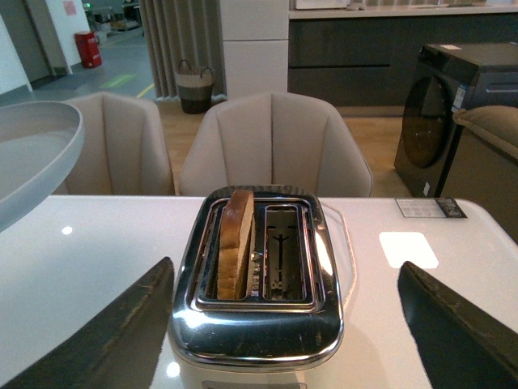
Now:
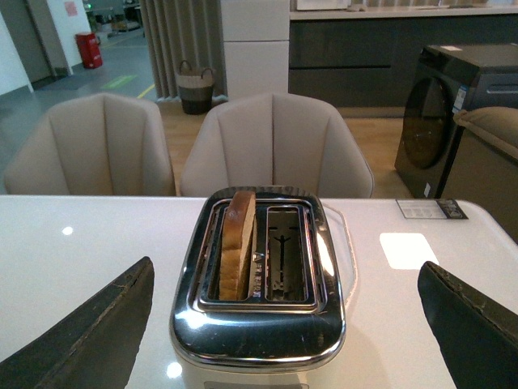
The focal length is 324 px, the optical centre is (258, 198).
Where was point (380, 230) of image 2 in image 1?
[380, 229]
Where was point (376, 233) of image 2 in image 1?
[376, 232]
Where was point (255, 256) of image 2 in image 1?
[253, 255]
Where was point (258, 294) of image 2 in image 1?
[256, 293]
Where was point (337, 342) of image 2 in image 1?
[335, 341]
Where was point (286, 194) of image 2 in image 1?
[285, 194]
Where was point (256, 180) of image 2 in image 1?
[256, 179]
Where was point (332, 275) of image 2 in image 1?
[330, 274]
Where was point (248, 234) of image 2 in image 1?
[246, 233]
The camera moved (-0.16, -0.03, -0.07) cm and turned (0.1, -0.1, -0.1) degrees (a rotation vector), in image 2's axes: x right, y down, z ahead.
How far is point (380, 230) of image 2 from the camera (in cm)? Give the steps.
Match in image 1: (380, 229)
Lens distortion: small
Corrected for the turn = (380, 229) rotated by (-0.1, 0.1, 0.1) degrees = (381, 230)
Shift in x = 381 - 380 = 1 px, too small to triangulate
Depth by eye ≈ 67.2 cm
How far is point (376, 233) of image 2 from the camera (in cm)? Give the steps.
Match in image 1: (376, 232)
Lens distortion: small
Corrected for the turn = (376, 232) rotated by (-0.1, 0.1, 0.1) degrees = (377, 233)
Shift in x = 377 - 376 = 1 px, too small to triangulate
Depth by eye ≈ 66.2 cm
